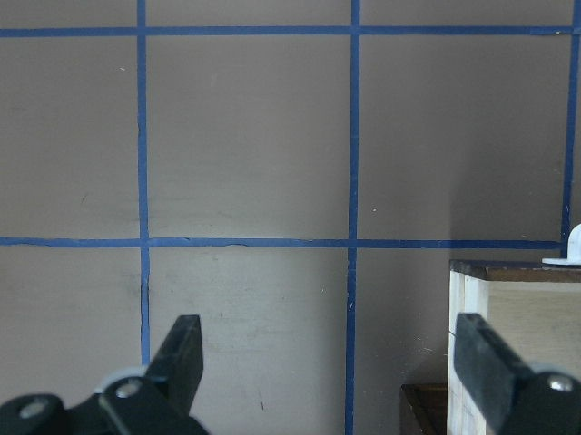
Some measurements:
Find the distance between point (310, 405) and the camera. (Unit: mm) Estimated at 495 mm.
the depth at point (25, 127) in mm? Close to 482 mm.
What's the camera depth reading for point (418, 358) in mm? 489 mm from the camera.
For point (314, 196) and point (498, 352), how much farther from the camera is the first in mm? Point (314, 196) is 367 mm farther back.
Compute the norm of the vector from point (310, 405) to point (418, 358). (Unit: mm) They're about 136 mm apart.
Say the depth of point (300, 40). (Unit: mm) It's roughly 470 mm from the lens.
